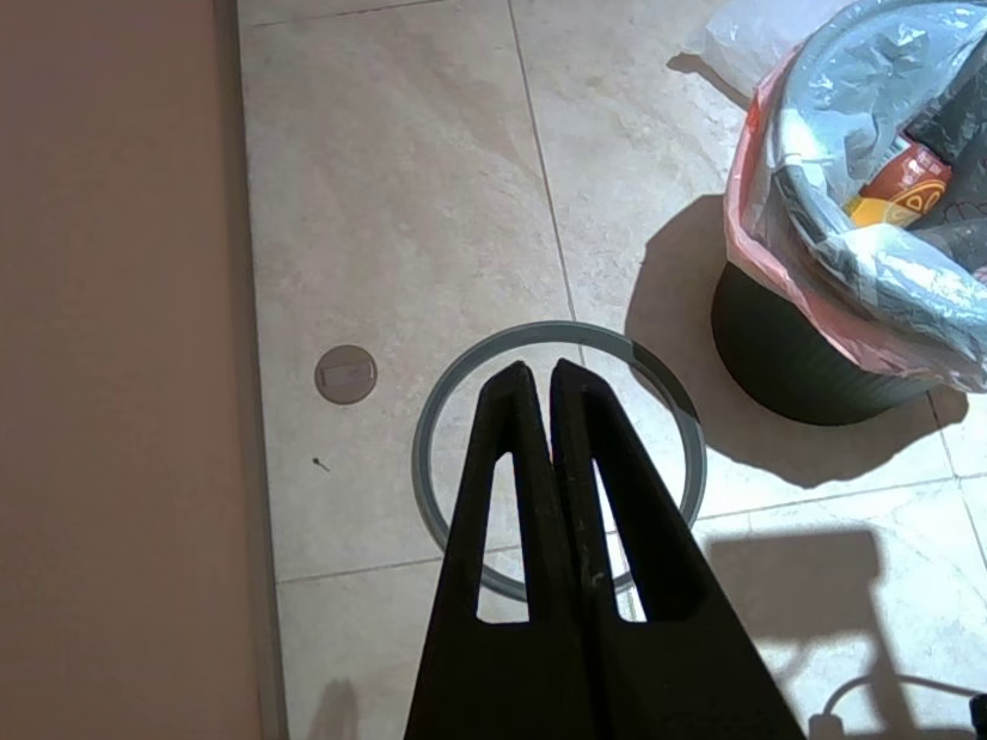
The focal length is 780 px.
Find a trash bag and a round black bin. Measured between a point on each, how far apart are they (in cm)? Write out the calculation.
Trash bag: at (980, 69), depth ≈ 53.2 cm
Round black bin: at (789, 368), depth ≈ 62.6 cm
Offset in the image plane ≈ 22.3 cm
Depth offset = 62.6 - 53.2 = 9.4 cm
Total distance = √(offset in the image plane² + depth offset²) = √(22.3² + 9.4²) = 24.2 cm
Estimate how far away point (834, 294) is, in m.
0.441
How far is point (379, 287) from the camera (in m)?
0.749
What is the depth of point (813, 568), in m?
0.658
